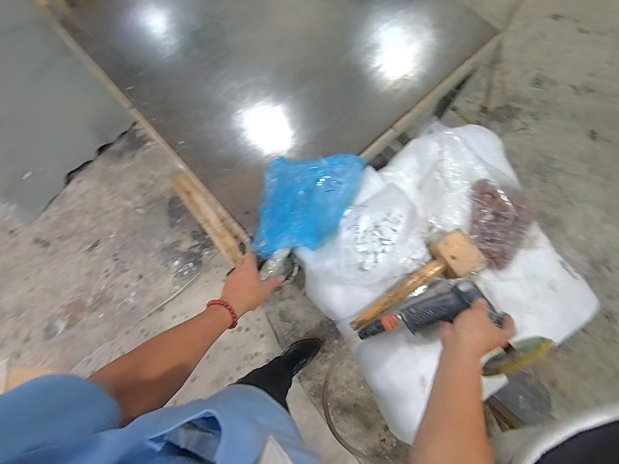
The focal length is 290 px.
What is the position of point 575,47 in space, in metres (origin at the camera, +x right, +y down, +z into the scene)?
(1.389, -0.962, 1.515)

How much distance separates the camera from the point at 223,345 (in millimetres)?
1207

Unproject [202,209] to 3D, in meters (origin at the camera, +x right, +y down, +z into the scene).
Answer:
(-0.357, -0.074, 0.965)

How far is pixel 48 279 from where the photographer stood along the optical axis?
1273mm

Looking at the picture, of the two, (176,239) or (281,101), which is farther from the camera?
(176,239)

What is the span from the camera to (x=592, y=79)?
1.440 meters

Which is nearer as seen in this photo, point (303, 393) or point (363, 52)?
point (363, 52)

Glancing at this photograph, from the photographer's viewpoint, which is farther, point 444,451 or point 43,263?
point 43,263

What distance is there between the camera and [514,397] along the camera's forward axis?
1154 millimetres

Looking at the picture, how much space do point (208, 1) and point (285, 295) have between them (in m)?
1.034

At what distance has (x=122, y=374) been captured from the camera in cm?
34.3

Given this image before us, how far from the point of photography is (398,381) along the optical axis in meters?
0.557

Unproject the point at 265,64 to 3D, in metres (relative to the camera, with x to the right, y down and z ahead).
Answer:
(-0.108, -0.407, 0.708)

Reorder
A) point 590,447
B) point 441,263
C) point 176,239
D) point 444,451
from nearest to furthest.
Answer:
1. point 444,451
2. point 441,263
3. point 590,447
4. point 176,239

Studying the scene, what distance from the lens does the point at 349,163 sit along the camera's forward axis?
578mm

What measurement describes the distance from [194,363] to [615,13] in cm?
242.0

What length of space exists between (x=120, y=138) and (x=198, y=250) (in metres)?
0.701

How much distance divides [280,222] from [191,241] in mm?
904

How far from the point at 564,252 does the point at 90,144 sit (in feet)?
7.406

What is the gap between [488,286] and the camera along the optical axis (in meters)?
0.578

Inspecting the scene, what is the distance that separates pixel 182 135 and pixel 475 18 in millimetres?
764

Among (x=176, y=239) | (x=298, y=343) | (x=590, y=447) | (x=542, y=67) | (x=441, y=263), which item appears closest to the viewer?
(x=441, y=263)

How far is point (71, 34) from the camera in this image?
76.5cm
